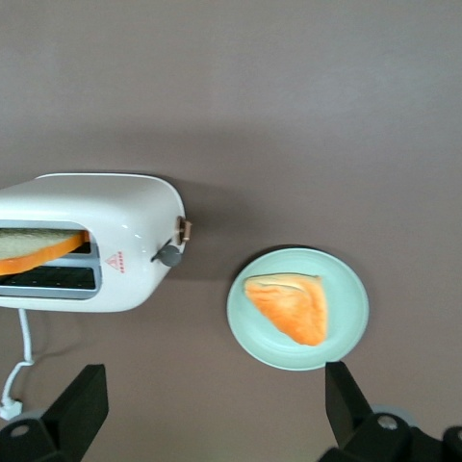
The toaster: how do the jaws need to move on all three axes to get there?
[A] 0.10 metres left; 0.04 metres up; 0.22 metres forward
[B] 0.10 metres right; 0.04 metres up; 0.22 metres forward
[C] 0.10 metres right; 0.04 metres down; 0.22 metres forward
[D] 0.10 metres left; 0.04 metres down; 0.22 metres forward
=> [A] 0.10 metres left; 0.04 metres up; 0.22 metres forward
Should the end effector go left or right so it's aligned with the green plate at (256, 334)?
[A] right
[B] left
=> [A] right
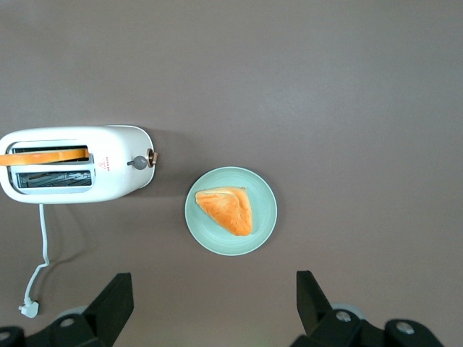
The toaster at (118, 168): how do the jaws need to move on all three axes to get there?
[A] 0.18 metres left; 0.02 metres down; 0.30 metres forward
[B] 0.18 metres right; 0.02 metres up; 0.30 metres forward
[C] 0.18 metres left; 0.02 metres up; 0.30 metres forward
[D] 0.18 metres right; 0.02 metres down; 0.30 metres forward
=> [C] 0.18 metres left; 0.02 metres up; 0.30 metres forward
